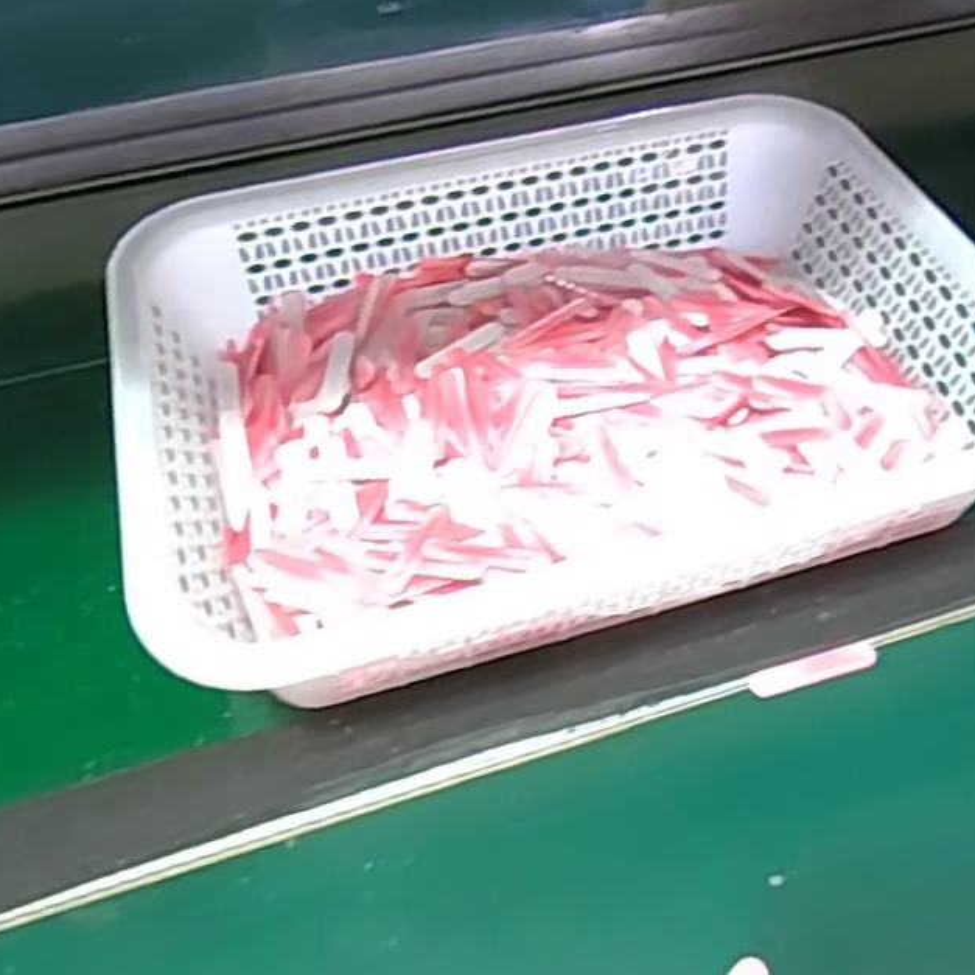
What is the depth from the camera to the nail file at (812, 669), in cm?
39.5
